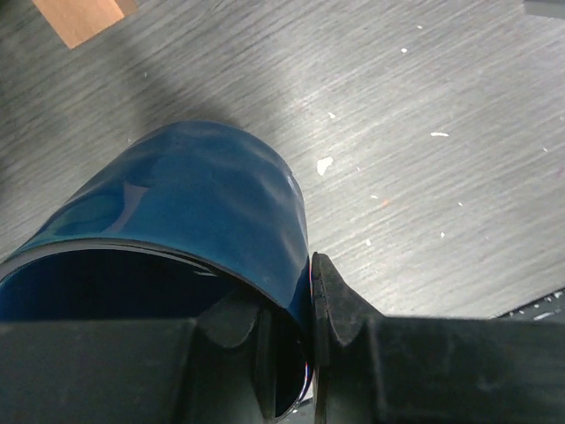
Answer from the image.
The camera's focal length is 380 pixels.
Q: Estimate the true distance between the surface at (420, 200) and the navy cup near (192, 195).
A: Around 16.4 cm
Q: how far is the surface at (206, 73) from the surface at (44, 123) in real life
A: Around 7.6 cm
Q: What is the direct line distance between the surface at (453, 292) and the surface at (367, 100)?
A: Around 16.4 cm
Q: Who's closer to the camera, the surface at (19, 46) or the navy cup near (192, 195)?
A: The navy cup near (192, 195)
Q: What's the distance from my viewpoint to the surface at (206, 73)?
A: Around 17.3 cm
